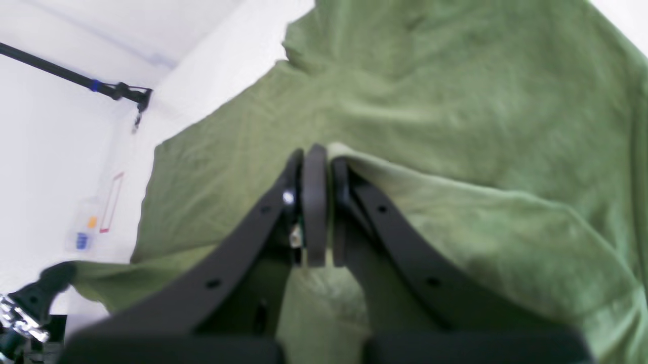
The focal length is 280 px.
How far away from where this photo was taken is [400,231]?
7.3 centimetres

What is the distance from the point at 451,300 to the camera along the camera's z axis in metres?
0.053

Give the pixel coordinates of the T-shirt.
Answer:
(455, 101)
